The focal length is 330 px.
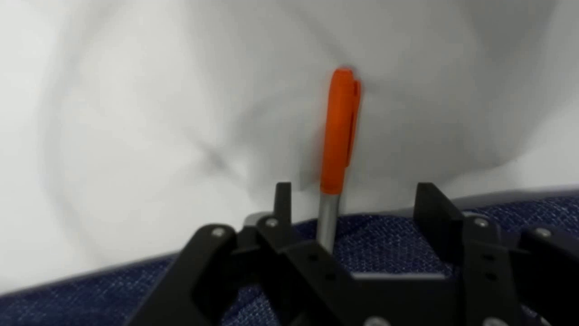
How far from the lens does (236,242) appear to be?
0.381 ft

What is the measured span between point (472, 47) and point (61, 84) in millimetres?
190

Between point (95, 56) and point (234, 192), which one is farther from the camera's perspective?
point (234, 192)

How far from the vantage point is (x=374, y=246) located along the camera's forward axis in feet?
0.662

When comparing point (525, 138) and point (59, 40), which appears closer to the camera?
point (59, 40)

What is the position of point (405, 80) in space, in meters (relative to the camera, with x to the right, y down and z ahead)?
(0.056, -0.041, 0.163)

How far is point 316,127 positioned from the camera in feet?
0.554

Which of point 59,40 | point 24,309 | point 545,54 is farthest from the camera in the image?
point 24,309

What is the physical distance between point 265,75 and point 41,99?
3.98 inches

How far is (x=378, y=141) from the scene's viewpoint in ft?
0.580

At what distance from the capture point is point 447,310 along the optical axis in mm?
84

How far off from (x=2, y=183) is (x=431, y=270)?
9.63 inches

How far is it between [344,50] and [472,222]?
91 mm

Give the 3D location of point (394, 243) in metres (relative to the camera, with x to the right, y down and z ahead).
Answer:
(0.062, 0.048, 0.202)

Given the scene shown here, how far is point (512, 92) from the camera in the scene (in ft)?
0.569

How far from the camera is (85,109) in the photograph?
15.3 centimetres

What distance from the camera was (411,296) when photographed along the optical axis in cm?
8.9

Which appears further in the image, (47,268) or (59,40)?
(47,268)

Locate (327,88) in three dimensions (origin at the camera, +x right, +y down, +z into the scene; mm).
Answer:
(17, -36, 161)

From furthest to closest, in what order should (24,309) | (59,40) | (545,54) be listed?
1. (24,309)
2. (545,54)
3. (59,40)

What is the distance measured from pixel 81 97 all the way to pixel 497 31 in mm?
196

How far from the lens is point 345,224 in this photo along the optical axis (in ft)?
0.647

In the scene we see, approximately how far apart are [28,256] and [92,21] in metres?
0.136
